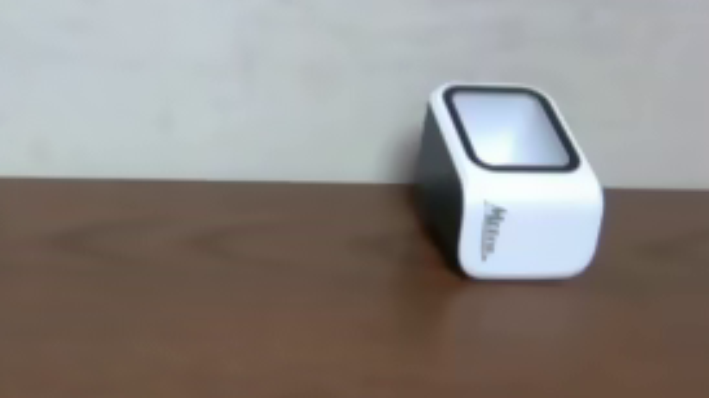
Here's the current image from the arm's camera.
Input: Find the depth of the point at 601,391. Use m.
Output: Measured from the camera, the point at 601,391 is 0.441 m away.
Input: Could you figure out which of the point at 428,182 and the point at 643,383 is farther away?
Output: Of the point at 428,182 and the point at 643,383, the one with the larger depth is the point at 428,182.
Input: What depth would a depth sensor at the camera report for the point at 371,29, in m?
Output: The point at 371,29 is at a depth of 0.611 m.
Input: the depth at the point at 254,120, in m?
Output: The point at 254,120 has a depth from the camera of 0.616 m.
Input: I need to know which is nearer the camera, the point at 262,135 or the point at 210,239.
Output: Between the point at 262,135 and the point at 210,239, the one more in the foreground is the point at 210,239.
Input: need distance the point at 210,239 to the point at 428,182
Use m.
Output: Straight-line distance, the point at 210,239 to the point at 428,182: 0.153 m.
